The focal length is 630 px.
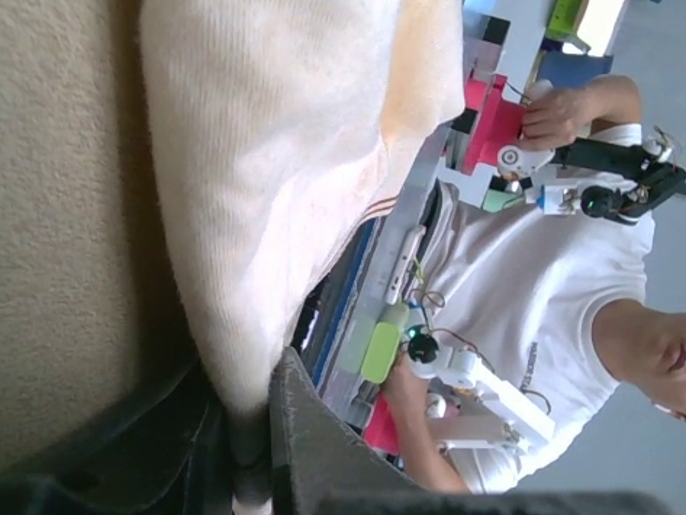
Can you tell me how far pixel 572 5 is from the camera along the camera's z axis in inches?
86.61

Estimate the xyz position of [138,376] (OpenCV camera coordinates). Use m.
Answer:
(-0.036, 0.021, 0.108)

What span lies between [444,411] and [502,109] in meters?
0.47

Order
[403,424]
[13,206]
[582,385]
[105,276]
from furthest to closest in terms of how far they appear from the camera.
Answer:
1. [582,385]
2. [403,424]
3. [105,276]
4. [13,206]

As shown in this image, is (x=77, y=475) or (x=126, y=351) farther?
(x=126, y=351)

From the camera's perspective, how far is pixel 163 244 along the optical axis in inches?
4.00

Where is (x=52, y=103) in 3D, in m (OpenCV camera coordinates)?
(-0.030, -0.016, 0.062)

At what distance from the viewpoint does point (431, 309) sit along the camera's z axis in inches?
45.27

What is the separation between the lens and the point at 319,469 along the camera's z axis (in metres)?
0.08

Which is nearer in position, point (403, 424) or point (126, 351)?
point (126, 351)

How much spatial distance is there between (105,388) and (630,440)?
2.95 metres

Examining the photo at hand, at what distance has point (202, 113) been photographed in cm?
7.6

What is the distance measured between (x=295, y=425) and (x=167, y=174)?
41 mm

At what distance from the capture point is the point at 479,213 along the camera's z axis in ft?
3.91

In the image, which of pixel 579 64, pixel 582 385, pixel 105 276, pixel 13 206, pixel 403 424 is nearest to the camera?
pixel 13 206

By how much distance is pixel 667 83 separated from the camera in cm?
240.6

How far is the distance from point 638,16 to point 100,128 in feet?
8.77

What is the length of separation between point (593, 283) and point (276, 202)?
1.14 meters

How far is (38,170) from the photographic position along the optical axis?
0.06 meters

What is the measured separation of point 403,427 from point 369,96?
0.88 m

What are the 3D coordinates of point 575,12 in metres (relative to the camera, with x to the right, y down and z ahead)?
(0.787, -0.839, 2.200)

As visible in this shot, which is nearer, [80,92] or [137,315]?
[80,92]

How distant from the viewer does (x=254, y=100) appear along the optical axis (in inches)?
3.18
